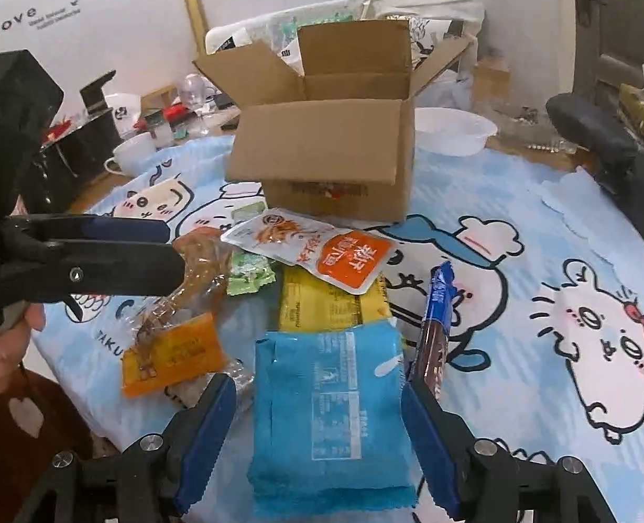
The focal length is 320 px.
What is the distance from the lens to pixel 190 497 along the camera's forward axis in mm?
59

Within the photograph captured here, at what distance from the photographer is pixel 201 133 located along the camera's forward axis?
637mm

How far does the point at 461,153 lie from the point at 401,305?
27.9 cm

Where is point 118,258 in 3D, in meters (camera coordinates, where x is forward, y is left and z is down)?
(0.093, 0.068, -0.003)

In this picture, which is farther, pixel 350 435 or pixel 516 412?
pixel 516 412

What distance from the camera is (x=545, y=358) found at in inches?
6.46

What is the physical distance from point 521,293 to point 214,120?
739mm

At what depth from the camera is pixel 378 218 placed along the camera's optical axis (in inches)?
11.27

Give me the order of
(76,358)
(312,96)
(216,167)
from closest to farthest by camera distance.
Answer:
(76,358) → (312,96) → (216,167)

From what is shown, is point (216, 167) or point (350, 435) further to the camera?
point (216, 167)

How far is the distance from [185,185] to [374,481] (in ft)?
1.379

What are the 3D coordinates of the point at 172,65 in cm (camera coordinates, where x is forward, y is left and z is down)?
(179.2, 102.1, -141.9)

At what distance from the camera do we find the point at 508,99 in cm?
80.1

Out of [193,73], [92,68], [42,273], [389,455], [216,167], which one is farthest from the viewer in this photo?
[193,73]

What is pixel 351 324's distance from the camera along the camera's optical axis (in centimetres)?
18.6

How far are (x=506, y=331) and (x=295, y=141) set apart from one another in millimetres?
197

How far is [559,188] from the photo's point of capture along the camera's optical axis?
31.5 centimetres

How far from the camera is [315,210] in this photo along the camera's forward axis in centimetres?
30.4

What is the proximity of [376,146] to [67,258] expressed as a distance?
0.613 feet

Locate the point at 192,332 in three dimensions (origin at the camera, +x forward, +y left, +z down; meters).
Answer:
(0.187, 0.081, 0.043)

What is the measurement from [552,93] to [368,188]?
168.2cm

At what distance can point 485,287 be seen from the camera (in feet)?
0.709
